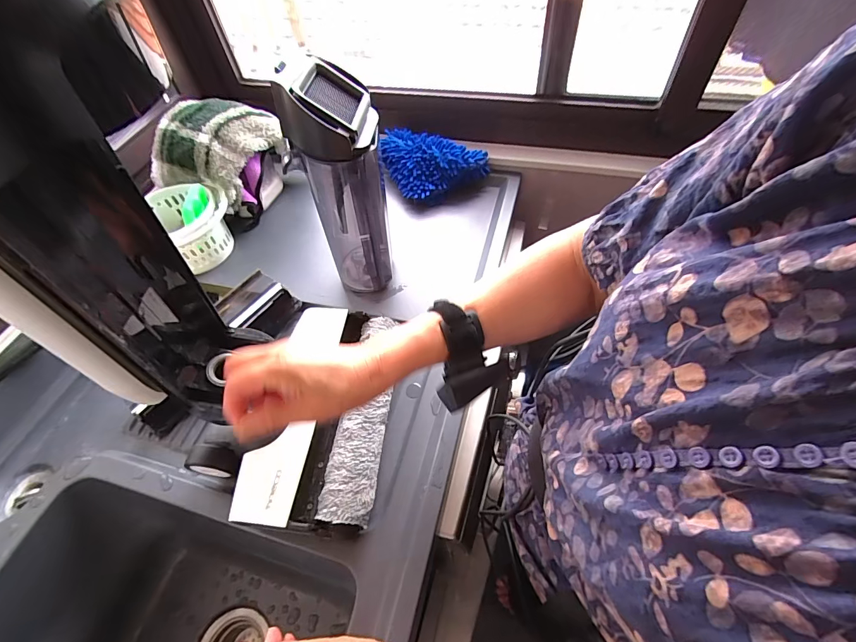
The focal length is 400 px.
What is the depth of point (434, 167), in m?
0.702
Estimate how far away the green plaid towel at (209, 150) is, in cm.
67.8
